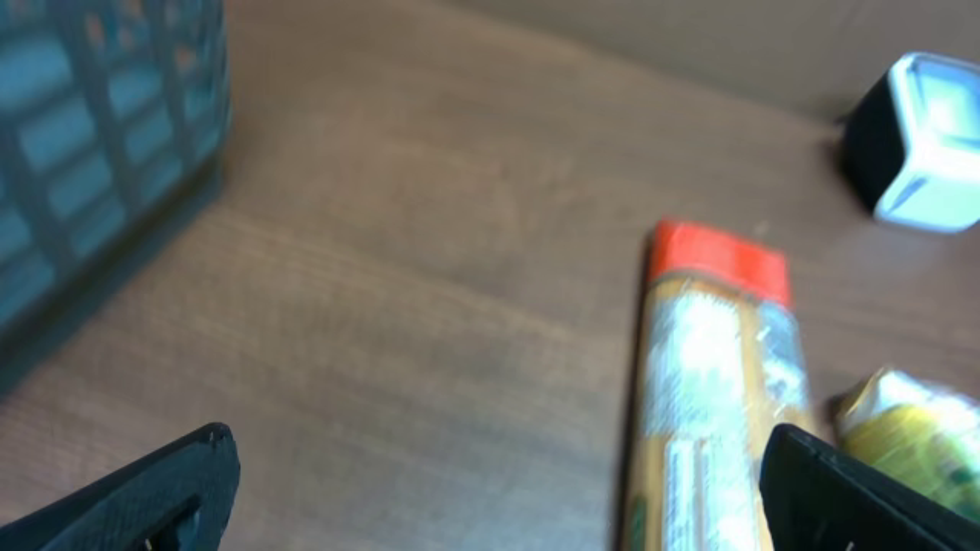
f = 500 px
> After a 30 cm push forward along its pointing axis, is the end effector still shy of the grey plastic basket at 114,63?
no
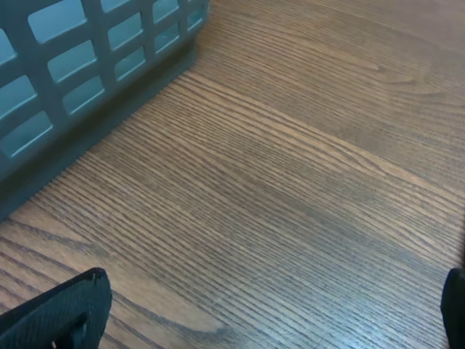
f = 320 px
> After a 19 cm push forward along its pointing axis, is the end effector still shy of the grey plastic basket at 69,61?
no
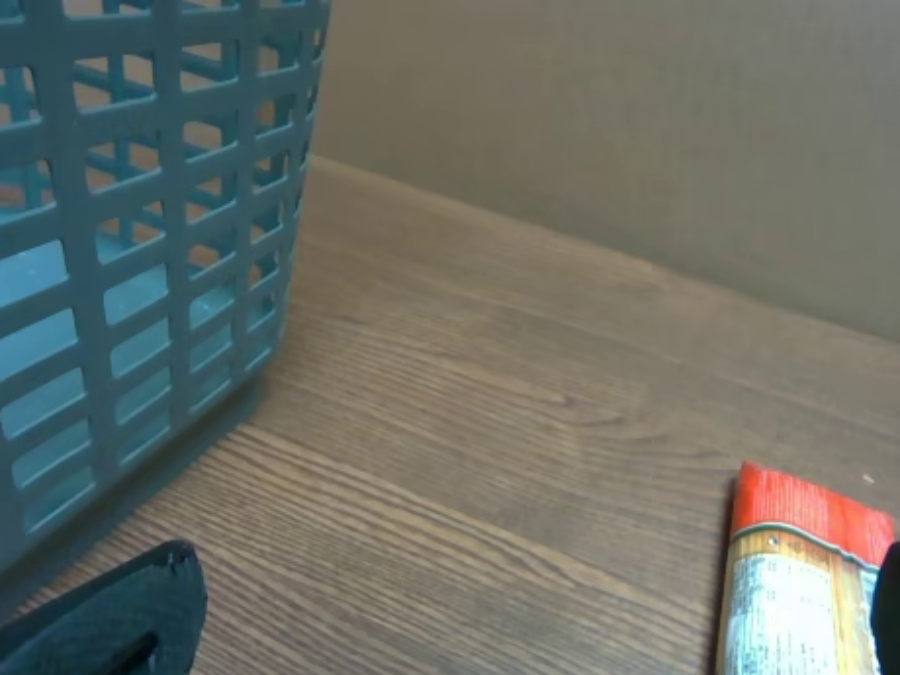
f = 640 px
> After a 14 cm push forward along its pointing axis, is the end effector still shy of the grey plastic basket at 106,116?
no
